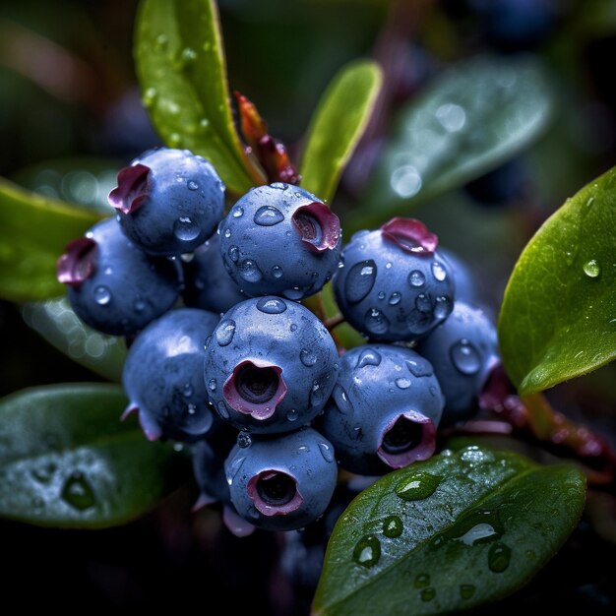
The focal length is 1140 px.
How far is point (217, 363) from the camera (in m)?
0.113
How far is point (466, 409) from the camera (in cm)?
13.1
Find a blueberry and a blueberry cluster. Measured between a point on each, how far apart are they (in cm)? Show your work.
Blueberry: at (270, 365), depth ≈ 11.0 cm
Blueberry cluster: at (271, 342), depth ≈ 11.1 cm
Gap across the image ≈ 0.2 cm
Depth gap = 11.1 - 11.0 = 0.1 cm
Distance = sqrt(gap across the image^2 + depth gap^2) = sqrt(0.2^2 + 0.1^2) = 0.2 cm
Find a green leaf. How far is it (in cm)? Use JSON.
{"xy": [447, 534], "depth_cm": 11.3}
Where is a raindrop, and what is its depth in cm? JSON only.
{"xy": [417, 486], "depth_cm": 11.6}
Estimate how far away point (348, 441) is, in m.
0.118
